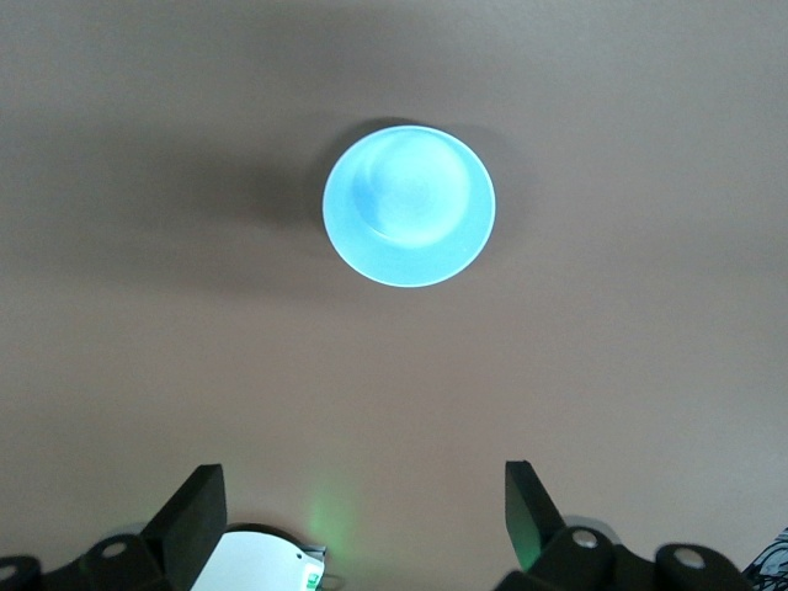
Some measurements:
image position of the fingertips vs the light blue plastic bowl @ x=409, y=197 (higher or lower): lower
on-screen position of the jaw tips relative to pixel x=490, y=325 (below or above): below
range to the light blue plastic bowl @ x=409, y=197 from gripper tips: 10 inches
